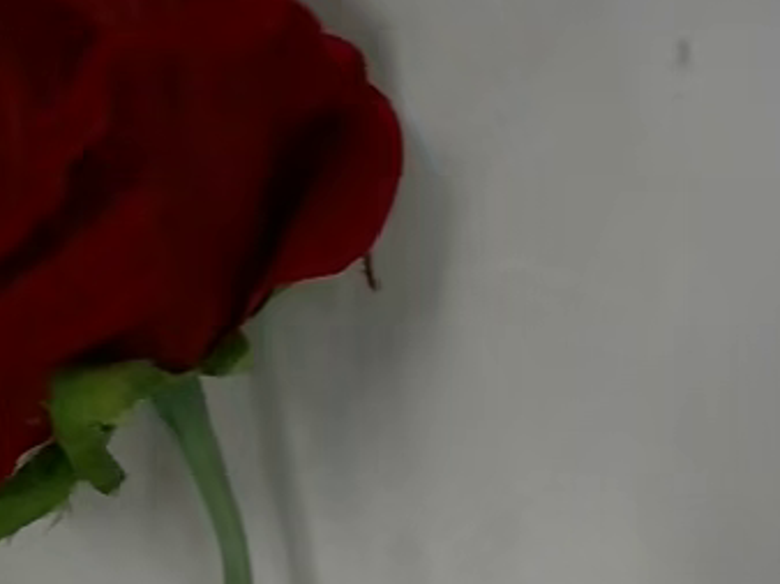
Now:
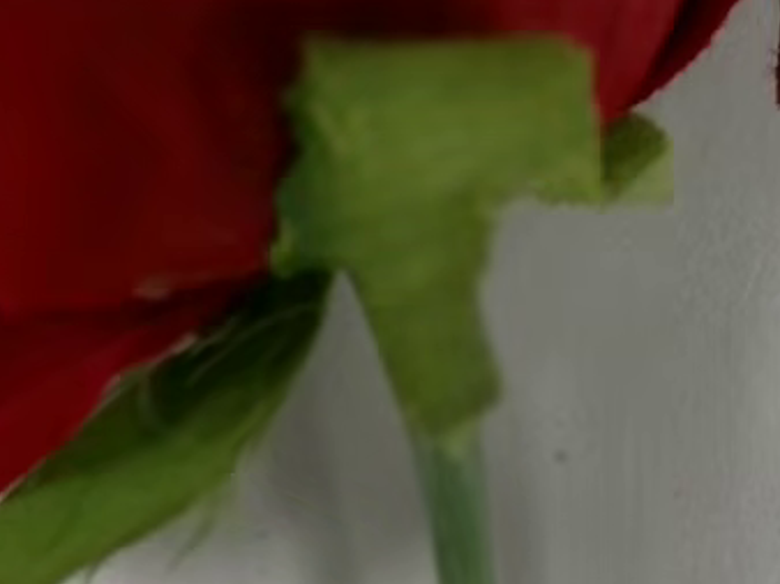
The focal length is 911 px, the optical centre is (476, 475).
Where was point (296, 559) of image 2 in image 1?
[170, 518]
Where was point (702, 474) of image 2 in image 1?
[389, 469]
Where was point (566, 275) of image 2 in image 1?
[297, 361]
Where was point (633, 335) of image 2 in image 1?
[338, 393]
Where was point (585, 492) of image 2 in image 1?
[325, 480]
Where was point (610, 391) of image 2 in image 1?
[331, 423]
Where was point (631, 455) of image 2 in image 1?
[348, 459]
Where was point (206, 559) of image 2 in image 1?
[120, 518]
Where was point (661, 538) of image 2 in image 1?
[372, 506]
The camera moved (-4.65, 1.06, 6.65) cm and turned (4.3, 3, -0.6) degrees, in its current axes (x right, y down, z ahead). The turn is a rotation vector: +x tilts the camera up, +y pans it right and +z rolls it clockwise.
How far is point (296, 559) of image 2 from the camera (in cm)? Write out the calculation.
Match in image 1: (170, 518)
Lens distortion: small
With the camera's turn undone = (170, 518) rotated by (-4.3, -3, 0.6) degrees = (113, 585)
Disparity in x = 113 - 296 = -183 px
Pixels from centre = 113 - 476 = -363 px
Depth = (focal length × move right - pixels from centre × move ahead) / disparity = (911 × (-4.65) - (-363) × 6.65) / (-183) = (-4236.15 - (-2413.95)) / (-183) = -1822.2 / (-183) = 10.0 cm
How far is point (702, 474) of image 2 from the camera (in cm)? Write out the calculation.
Match in image 1: (389, 469)
Lens distortion: small
With the camera's turn undone = (389, 469) rotated by (-4.3, -3, 0.6) degrees = (340, 536)
Disparity in x = 340 - 702 = -362 px
Pixels from centre = 340 - 476 = -136 px
Depth = (focal length × move right - pixels from centre × move ahead) / disparity = (911 × (-4.65) - (-136) × 6.65) / (-362) = (-4236.15 - (-904.4)) / (-362) = -3331.75 / (-362) = 9.2 cm
